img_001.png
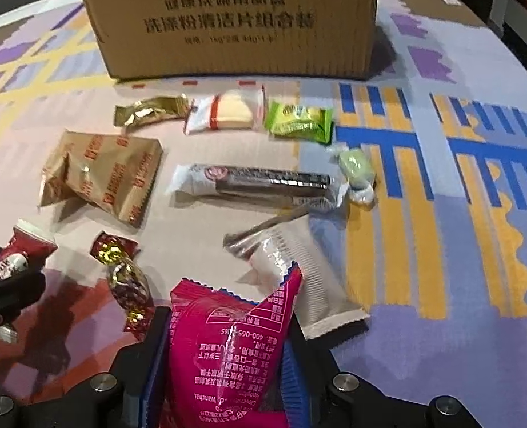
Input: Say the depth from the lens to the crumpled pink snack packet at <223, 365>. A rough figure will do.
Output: 0.09 m
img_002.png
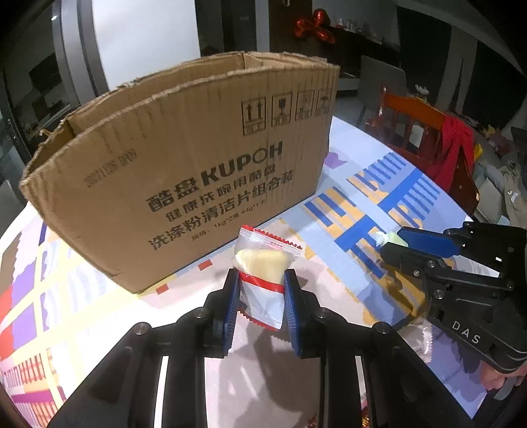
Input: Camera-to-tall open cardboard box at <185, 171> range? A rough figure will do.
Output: 0.11 m
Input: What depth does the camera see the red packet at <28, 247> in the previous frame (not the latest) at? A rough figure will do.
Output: 0.15 m
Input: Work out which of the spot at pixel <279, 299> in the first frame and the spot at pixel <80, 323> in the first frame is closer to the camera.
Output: the spot at pixel <279, 299> in the first frame
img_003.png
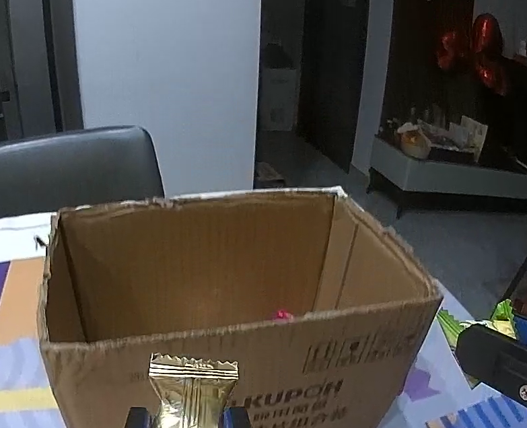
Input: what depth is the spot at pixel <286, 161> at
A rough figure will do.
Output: 3.03 m
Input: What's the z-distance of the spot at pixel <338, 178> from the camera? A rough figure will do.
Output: 2.84 m
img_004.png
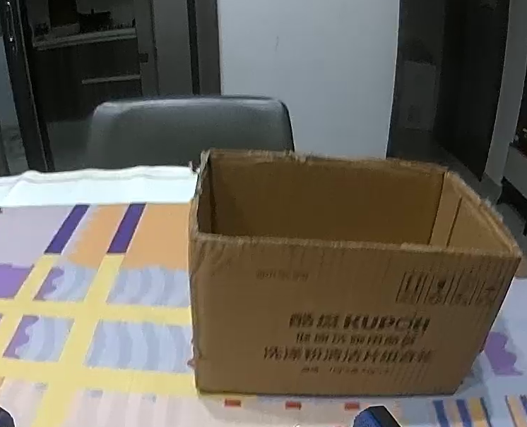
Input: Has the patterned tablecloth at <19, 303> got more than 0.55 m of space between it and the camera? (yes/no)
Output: no
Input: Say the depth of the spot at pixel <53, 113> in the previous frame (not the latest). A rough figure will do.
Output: 1.27 m
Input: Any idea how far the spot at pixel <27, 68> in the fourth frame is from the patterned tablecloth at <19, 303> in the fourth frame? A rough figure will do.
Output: 1.35 m
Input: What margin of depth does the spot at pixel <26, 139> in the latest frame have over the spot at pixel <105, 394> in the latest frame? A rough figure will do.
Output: 1.22 m
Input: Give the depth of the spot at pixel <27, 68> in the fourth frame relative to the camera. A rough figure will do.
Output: 1.41 m
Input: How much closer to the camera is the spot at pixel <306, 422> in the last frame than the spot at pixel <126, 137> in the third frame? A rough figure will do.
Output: 0.35 m
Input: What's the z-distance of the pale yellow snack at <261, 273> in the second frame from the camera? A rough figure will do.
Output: 0.11 m
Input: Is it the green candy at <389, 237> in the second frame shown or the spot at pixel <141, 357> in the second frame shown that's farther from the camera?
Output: the green candy at <389, 237> in the second frame shown
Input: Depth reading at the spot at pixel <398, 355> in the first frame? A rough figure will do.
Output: 0.15 m
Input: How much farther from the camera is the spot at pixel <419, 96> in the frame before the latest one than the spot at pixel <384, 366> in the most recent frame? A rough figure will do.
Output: 2.17 m
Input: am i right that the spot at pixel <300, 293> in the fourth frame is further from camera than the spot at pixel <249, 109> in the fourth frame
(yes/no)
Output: no
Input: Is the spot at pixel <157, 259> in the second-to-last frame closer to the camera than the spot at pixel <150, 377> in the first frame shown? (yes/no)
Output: no
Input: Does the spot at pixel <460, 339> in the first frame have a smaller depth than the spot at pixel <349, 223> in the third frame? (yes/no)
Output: yes
